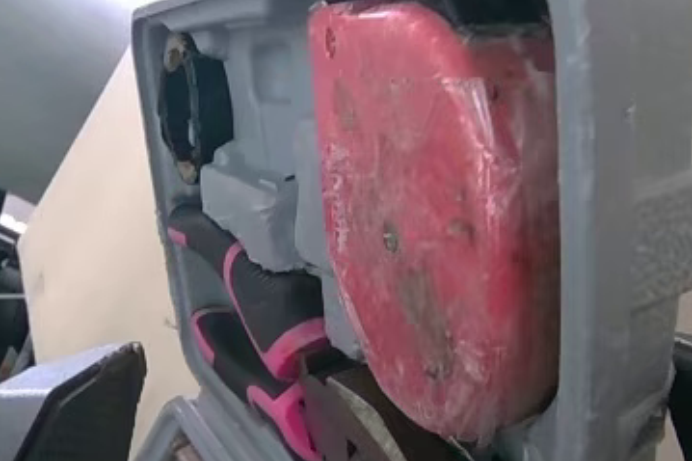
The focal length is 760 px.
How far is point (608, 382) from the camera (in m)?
0.078
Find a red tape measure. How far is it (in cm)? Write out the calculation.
Pixel: (428, 195)
Edge pixels: (429, 9), (451, 439)
Size in the image = √((451 - 429)² + (439 - 9)²) = 431 px
True size ≈ 5.3 cm
Distance from the camera = focal length · true size / size in the image = 760 · 5.3 / 431 = 9.3 cm
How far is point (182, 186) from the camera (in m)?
0.217
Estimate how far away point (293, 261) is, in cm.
16.5
